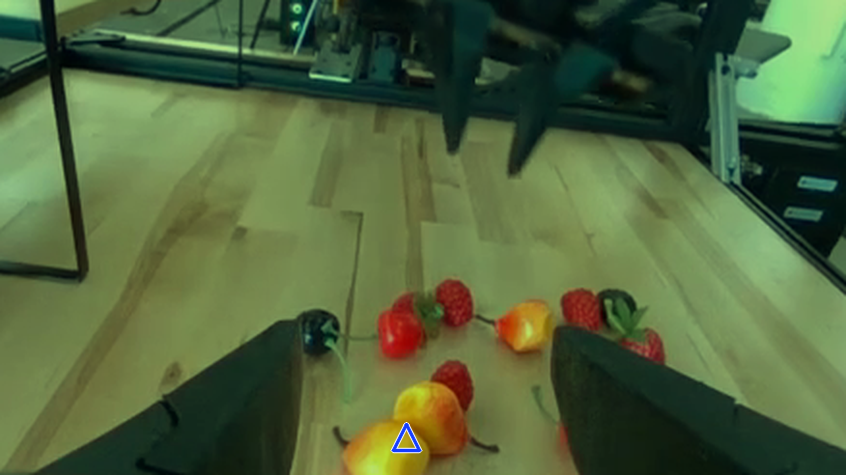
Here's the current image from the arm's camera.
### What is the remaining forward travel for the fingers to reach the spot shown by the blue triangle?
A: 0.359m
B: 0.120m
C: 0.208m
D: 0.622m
B

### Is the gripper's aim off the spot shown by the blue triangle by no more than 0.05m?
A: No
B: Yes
A

